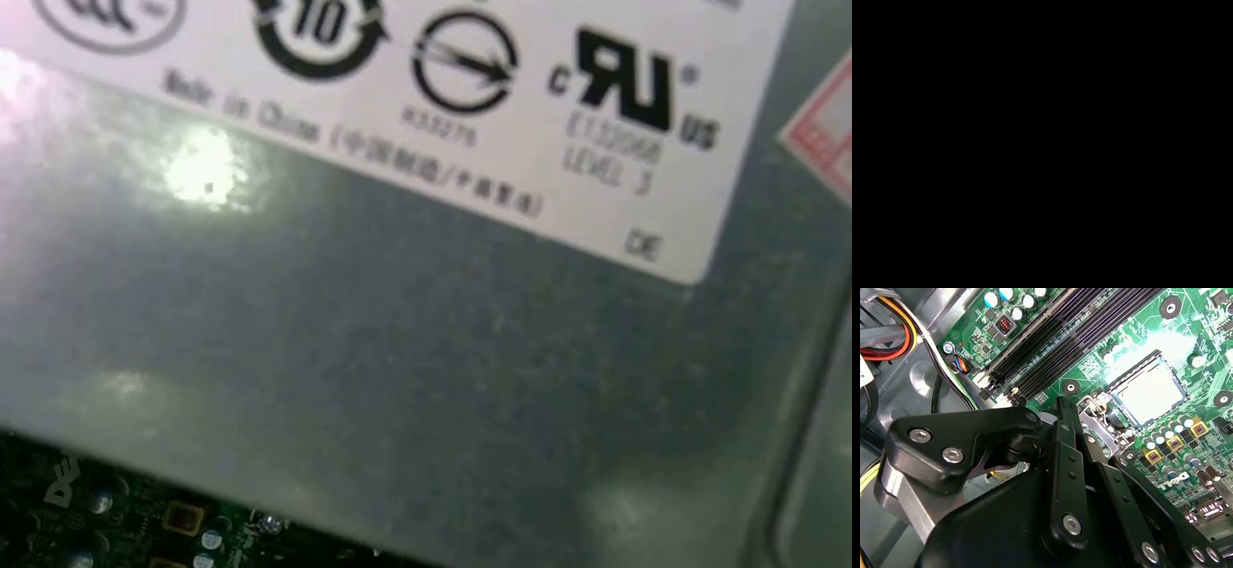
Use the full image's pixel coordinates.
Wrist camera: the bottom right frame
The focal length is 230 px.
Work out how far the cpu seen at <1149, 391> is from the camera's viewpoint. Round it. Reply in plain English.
The camera sees the cpu seen at <1149, 391> at a depth of 15 cm.
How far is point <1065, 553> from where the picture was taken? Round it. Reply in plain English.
The distance from the camera to point <1065, 553> is 6 cm.
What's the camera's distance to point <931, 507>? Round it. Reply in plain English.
In camera coordinates, point <931, 507> has a depth of 7 cm.
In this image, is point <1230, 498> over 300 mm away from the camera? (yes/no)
no
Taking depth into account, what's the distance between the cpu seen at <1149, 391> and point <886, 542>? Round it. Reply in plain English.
Measured in 3D, the distance from the cpu seen at <1149, 391> to point <886, 542> is 21 cm.
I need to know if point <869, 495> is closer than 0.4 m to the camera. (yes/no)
yes
